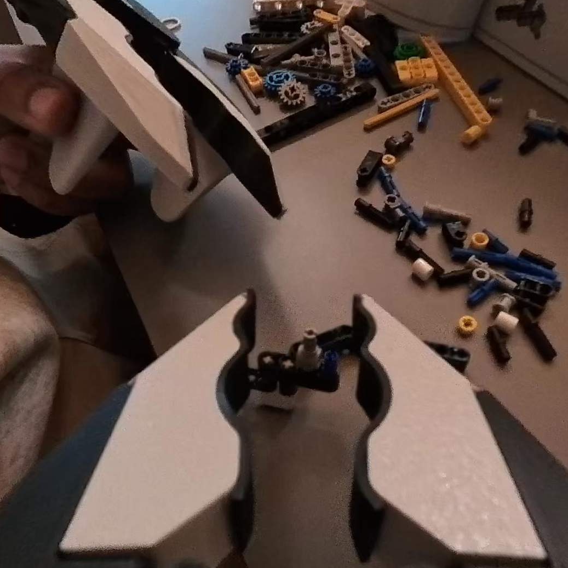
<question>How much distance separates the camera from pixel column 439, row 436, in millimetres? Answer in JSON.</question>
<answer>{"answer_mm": 77}</answer>
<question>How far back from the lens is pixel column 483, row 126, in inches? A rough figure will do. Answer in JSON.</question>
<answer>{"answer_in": 10}</answer>
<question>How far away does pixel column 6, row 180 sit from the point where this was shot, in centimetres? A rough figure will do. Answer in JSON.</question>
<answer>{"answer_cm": 22}</answer>
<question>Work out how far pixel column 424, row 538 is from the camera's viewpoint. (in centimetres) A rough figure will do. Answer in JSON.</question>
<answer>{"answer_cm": 6}</answer>
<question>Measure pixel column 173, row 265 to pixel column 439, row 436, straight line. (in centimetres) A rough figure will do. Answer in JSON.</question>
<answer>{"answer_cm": 18}</answer>
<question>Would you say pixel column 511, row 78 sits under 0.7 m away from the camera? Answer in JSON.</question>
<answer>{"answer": true}</answer>
